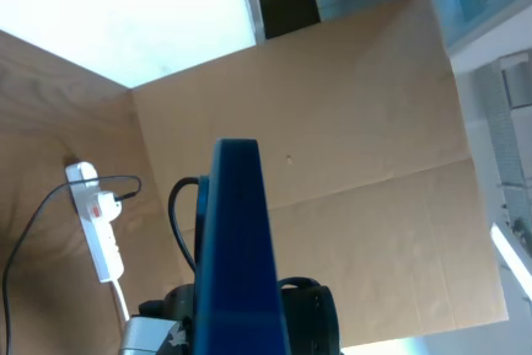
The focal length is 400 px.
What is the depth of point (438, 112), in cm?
93.0
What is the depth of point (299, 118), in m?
0.989
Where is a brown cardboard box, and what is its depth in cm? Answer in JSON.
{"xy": [337, 92], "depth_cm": 96.4}
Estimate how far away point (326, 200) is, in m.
1.003
